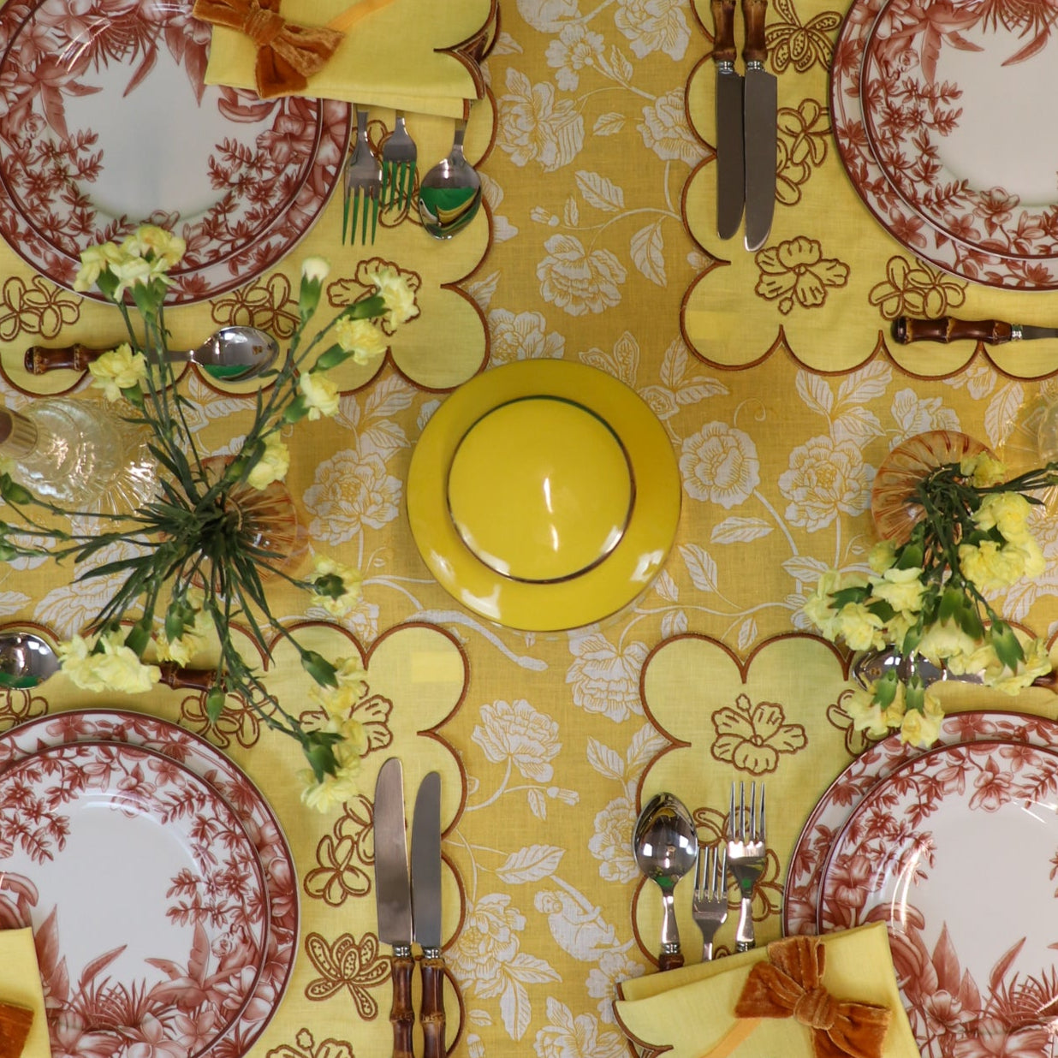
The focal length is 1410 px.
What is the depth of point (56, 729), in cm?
100.4
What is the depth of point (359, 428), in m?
1.025
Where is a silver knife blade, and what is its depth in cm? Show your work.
Pixel: (391, 858)
Edge pixels: (387, 761), (395, 947)
Span in pixels = √((395 − 387)² + (947 − 761)²) = 186 px
True span ≈ 13.2 cm
Depth = focal length × true span ÷ span in pixels = 1410 × 13.2 ÷ 186 = 100.1 cm
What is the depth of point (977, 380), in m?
1.018
